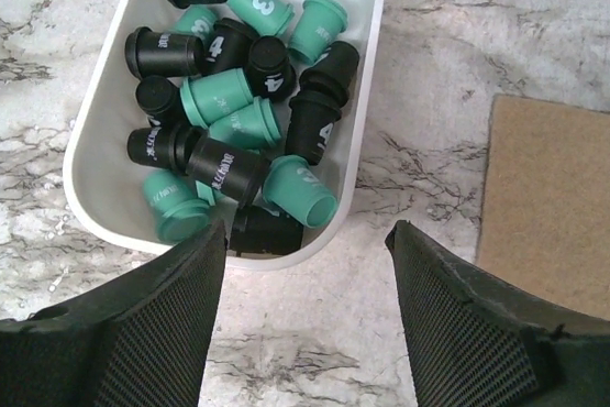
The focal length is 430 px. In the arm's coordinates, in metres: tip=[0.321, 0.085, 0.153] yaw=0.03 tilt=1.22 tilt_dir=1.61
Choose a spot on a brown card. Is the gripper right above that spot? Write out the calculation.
Brown card: pixel (561, 190)
Going straight down, the gripper lands at: (315, 284)
Offset right in the image ≈ 0.164 m
Offset up in the image ≈ 0.059 m
Image right, in the arm's axes = (cos(yaw), sin(yaw)) = (cos(0.03), sin(0.03)) = (1.000, 0.030)
Image up, in the arm's axes = (-sin(yaw), cos(yaw)) = (-0.030, 1.000)
Move = offset right * image right + offset up * image up = 0.164 * (1.000, 0.030) + 0.059 * (-0.030, 1.000) = (0.162, 0.064) m
Goal = tip + move = (0.321, 0.085) + (0.162, 0.064) = (0.483, 0.149) m
Length of the move = sqrt(0.162^2 + 0.064^2) = 0.174 m
Lined up (within 0.02 m)? 0.174 >= 0.02, so no
